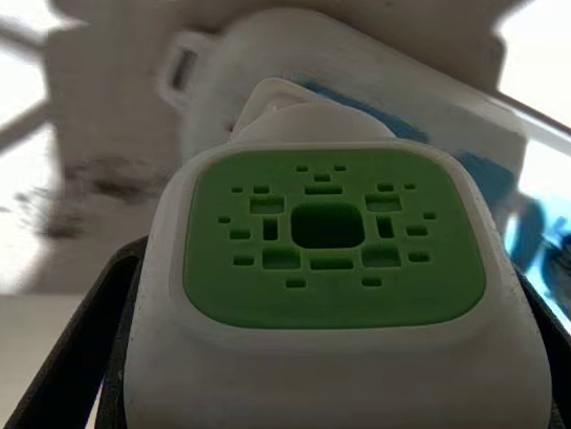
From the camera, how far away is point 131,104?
0.179 metres

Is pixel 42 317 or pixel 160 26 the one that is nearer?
pixel 160 26

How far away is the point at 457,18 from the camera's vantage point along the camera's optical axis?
17.3 centimetres

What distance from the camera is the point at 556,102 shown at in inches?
7.30

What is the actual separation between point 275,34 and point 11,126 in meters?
0.075

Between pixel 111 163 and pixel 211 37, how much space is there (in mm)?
44

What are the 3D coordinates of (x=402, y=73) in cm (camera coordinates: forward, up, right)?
(16.4, 3.2, 2.7)

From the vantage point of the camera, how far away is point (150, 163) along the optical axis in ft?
0.617

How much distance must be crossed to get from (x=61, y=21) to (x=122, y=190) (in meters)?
0.048

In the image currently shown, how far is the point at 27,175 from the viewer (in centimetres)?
18.7

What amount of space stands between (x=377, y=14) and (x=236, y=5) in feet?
0.112

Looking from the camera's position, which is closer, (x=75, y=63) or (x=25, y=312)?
(x=75, y=63)

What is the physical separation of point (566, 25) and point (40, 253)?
6.12 inches

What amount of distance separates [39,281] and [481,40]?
14.3 cm

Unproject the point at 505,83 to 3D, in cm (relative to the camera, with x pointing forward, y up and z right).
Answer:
(18.2, 3.3, 5.6)

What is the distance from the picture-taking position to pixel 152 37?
0.171 m

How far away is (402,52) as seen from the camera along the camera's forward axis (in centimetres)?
17.7

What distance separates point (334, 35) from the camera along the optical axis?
0.161 meters

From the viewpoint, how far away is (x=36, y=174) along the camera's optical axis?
0.613 ft

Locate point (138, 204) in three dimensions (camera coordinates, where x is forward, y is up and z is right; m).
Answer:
(0.195, 0.003, -0.042)
